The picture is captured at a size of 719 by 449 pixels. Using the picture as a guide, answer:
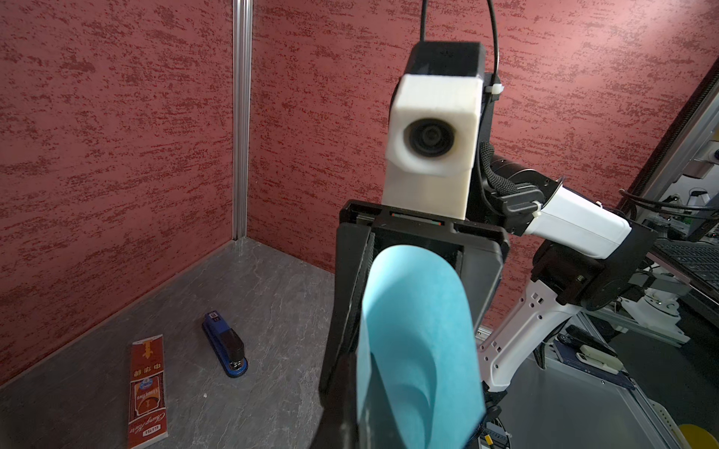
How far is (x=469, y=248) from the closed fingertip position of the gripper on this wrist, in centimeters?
8.1

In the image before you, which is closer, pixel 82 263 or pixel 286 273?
pixel 82 263

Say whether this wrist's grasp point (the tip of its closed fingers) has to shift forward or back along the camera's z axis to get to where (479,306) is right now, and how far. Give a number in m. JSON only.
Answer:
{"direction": "forward", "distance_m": 0.023}

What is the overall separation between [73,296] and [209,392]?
32.4 cm

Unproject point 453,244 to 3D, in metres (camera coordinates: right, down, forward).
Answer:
(0.052, 0.011, 0.137)

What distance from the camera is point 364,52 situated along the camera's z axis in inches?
24.76

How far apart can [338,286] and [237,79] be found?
30.62 inches

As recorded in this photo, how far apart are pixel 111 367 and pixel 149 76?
1.745ft

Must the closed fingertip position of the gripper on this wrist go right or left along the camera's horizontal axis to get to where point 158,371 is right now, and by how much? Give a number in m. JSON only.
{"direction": "left", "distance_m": 0.369}

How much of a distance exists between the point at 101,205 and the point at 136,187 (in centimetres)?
7.1

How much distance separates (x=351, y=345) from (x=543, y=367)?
85.3cm

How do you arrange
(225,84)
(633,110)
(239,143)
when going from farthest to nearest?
(239,143) → (225,84) → (633,110)

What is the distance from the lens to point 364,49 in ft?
2.056

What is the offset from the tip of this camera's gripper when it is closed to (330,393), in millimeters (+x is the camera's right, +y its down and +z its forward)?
(-8, -4, -22)

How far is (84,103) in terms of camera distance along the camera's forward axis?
0.423 m

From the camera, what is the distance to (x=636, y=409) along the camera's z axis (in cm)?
65.8

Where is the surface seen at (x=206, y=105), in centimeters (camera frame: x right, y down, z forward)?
(-38.7, -28.2, 64.8)

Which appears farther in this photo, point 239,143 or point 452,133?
point 239,143

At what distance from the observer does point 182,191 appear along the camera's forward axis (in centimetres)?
66.0

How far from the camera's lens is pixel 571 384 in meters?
0.681

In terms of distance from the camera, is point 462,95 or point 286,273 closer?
point 462,95

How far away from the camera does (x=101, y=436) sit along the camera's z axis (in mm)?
390

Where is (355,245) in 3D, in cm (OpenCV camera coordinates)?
(-0.1, 1.2, 14.3)

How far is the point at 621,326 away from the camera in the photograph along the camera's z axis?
3.246 feet

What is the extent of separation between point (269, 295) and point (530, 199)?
2.151ft

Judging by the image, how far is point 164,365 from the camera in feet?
1.617

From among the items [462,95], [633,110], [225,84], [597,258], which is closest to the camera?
[462,95]
